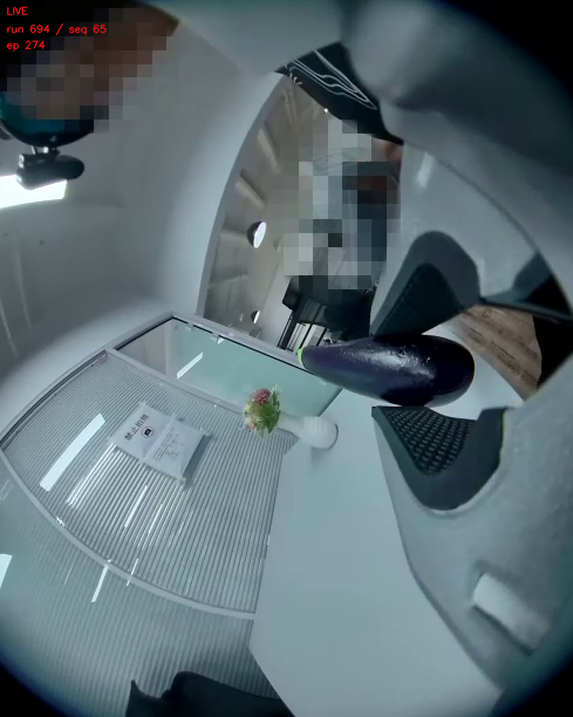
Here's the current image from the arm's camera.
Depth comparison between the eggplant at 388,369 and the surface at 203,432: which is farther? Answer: the surface at 203,432
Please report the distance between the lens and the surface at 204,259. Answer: 1.78 meters
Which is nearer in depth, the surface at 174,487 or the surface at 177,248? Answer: the surface at 174,487
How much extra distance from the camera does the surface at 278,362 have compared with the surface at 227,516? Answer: 1.47 meters
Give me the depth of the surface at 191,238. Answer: 1.68 meters
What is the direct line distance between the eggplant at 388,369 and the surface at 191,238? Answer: 2.40 meters
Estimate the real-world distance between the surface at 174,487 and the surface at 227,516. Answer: 0.31 meters
